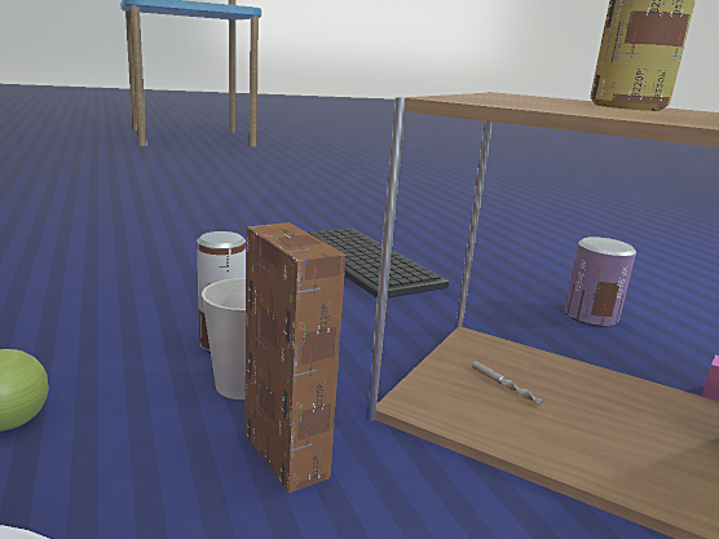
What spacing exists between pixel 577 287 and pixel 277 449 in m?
0.525

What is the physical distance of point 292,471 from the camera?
464 mm

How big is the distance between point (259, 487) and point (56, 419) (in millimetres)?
212

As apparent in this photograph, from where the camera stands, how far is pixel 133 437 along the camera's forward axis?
521 mm

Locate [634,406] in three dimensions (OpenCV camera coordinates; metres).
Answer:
(0.283, 0.142, 0.618)

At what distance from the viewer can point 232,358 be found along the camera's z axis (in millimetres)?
569

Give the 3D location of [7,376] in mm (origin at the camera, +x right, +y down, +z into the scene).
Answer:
(-298, 91, 490)

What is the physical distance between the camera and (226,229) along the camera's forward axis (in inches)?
44.84

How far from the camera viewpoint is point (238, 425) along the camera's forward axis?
1.803 ft

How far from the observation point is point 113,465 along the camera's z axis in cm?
48.4

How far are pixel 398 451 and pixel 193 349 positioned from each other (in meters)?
0.281

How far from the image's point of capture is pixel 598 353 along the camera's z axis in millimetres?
752

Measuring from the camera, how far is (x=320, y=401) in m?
0.456

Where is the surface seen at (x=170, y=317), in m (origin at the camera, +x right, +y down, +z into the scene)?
(-0.245, 0.062, 0.756)

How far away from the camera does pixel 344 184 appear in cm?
161.5
